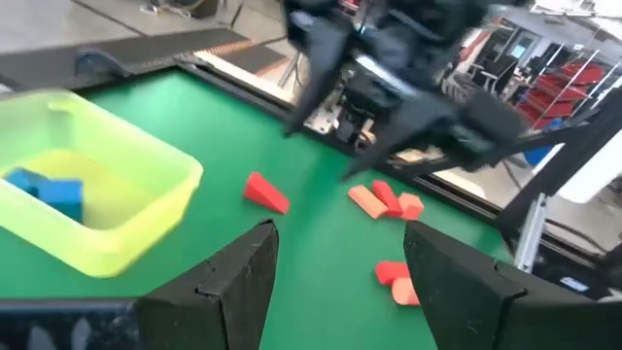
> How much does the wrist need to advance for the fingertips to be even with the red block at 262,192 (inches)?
~10.7 inches
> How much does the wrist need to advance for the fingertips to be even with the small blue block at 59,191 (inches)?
~6.1 inches
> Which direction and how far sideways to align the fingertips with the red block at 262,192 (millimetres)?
76 millimetres to the left
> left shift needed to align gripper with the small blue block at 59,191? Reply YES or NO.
YES
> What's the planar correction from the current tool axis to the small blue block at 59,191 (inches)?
9.2 inches to the left, 1.9 inches down
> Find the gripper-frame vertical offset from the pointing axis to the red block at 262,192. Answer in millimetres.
99 millimetres down
